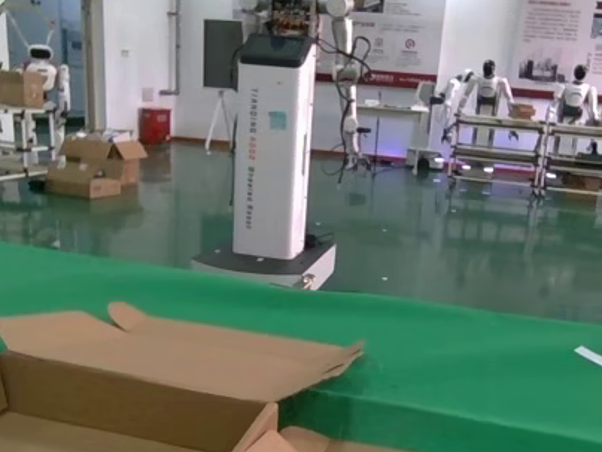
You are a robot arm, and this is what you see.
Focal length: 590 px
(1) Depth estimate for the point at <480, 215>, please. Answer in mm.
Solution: 4710
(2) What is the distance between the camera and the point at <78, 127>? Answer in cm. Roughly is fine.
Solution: 644
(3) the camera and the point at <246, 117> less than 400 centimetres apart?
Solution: yes
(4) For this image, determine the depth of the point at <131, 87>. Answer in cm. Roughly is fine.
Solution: 686
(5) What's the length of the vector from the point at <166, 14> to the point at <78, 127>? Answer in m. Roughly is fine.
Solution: 1.76
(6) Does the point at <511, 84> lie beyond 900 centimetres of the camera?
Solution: no
